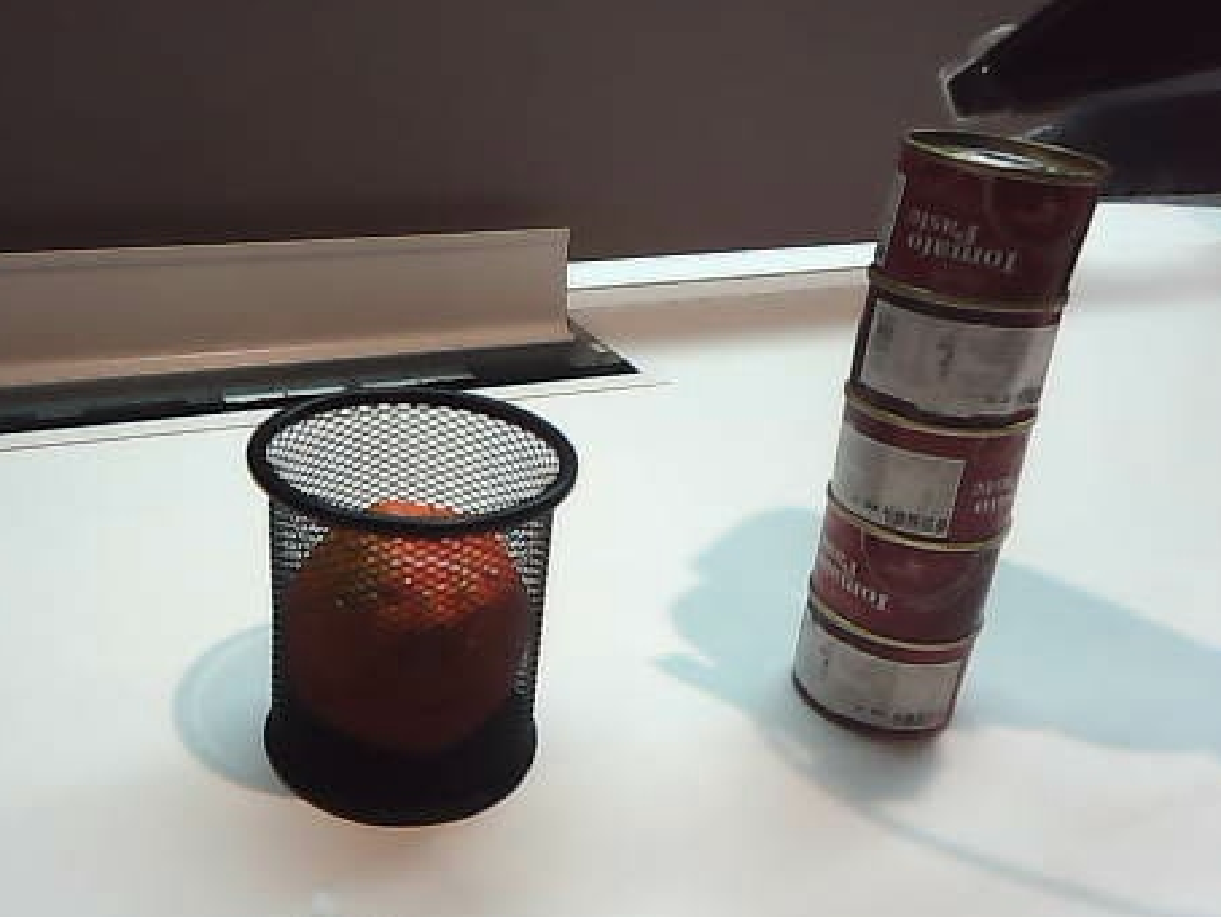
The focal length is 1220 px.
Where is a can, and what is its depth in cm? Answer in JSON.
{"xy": [988, 221], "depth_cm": 31.5}
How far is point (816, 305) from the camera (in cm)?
77.8
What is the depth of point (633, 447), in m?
0.57
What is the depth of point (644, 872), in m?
0.33
